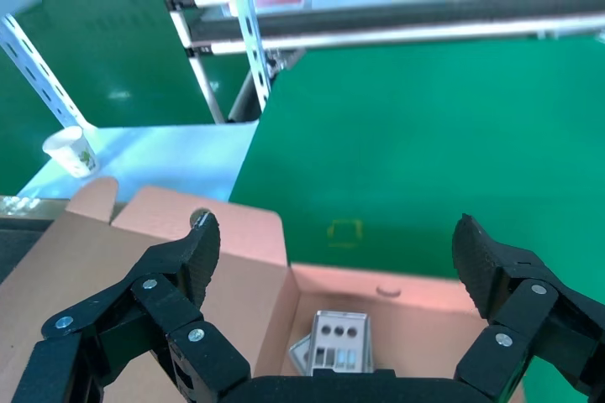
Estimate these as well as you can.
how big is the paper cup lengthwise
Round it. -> approximately 4 inches
